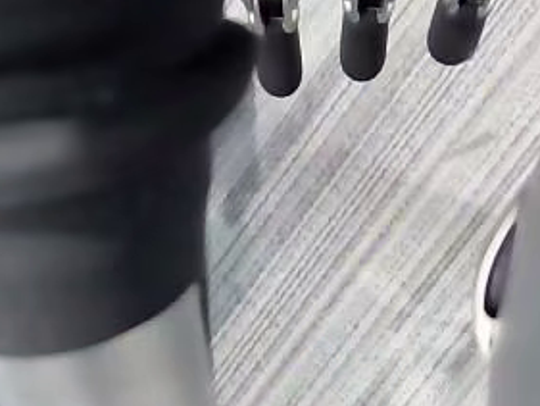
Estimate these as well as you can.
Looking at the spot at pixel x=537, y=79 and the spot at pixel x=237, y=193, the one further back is the spot at pixel x=237, y=193.
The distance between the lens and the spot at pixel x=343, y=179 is 0.60 m.
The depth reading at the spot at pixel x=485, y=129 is 0.55 m.
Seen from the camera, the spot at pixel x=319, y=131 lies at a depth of 0.61 m.
